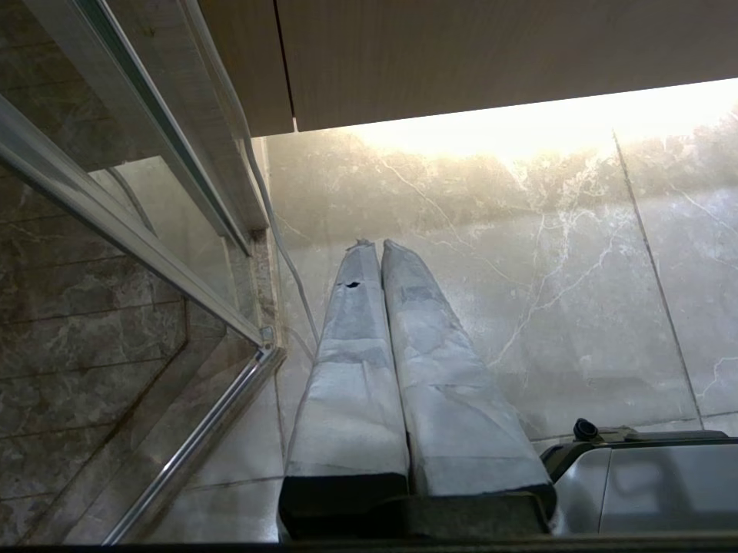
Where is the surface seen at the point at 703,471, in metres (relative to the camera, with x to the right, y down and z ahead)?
(0.296, 0.175, 0.464)

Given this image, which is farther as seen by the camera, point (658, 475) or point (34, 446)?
point (34, 446)

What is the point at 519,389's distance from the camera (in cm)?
71.5

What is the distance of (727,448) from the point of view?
0.458 metres

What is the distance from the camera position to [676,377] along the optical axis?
732 millimetres

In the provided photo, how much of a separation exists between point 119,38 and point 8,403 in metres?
0.562

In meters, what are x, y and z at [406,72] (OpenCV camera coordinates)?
(0.034, -0.203, 0.505)

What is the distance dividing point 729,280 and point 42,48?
0.885 meters

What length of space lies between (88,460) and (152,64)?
0.515 m

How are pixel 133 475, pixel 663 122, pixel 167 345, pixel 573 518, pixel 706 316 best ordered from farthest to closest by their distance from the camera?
pixel 663 122, pixel 706 316, pixel 167 345, pixel 133 475, pixel 573 518

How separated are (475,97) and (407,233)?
0.818ft

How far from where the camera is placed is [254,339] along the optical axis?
592 millimetres

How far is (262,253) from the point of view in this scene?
27.63 inches

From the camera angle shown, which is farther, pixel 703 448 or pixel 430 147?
pixel 430 147

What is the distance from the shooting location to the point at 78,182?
0.669 ft

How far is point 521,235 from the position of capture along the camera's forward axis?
778 millimetres

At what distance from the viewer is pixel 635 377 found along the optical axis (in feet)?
2.390

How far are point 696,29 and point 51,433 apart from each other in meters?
0.871

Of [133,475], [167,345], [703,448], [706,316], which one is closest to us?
[703,448]

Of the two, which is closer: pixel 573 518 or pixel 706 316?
pixel 573 518

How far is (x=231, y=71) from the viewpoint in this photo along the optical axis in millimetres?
450

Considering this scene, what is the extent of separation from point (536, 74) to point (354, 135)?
1.076 feet

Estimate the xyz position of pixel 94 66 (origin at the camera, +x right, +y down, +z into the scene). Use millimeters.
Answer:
(-148, -113, 257)
